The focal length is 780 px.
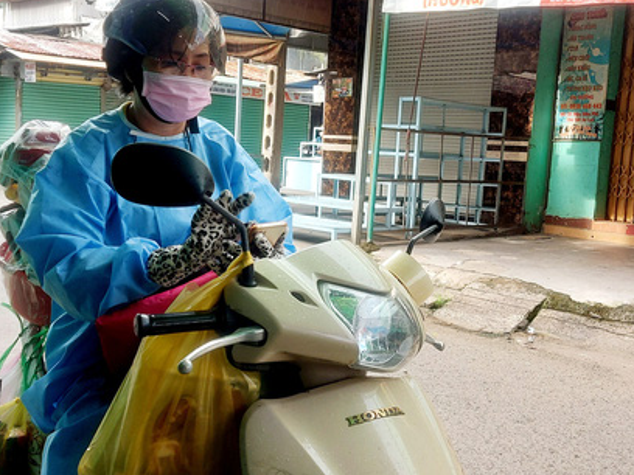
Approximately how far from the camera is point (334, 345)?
1.10m

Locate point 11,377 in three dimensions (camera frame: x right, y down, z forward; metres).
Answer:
(-0.84, 0.39, 2.17)

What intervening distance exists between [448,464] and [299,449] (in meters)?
0.25

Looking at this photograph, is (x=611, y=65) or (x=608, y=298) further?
(x=611, y=65)

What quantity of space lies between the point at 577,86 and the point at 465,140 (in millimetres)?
1718

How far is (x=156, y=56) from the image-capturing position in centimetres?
167

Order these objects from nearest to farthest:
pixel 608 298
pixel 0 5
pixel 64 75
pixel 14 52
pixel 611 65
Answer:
pixel 608 298 < pixel 611 65 < pixel 14 52 < pixel 64 75 < pixel 0 5

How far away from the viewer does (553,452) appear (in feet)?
10.6

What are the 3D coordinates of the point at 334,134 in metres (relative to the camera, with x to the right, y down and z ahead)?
(0.25, -1.46, 11.05)

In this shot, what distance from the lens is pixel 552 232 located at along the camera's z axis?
8.76 meters

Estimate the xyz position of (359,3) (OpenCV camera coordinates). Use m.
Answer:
(0.58, -3.19, 10.65)

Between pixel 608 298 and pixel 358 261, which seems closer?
pixel 358 261

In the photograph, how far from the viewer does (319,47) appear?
12.6m

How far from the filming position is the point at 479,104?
9.54 meters

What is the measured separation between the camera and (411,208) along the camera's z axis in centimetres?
848

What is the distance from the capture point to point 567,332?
5.16 metres

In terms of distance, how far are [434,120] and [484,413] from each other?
689cm

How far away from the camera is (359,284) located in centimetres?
121

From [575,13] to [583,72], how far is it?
635mm

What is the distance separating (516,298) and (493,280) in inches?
14.7

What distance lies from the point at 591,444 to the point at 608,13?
237 inches

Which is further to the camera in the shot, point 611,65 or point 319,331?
point 611,65

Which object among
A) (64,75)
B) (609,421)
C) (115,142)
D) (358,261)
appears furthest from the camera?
(64,75)
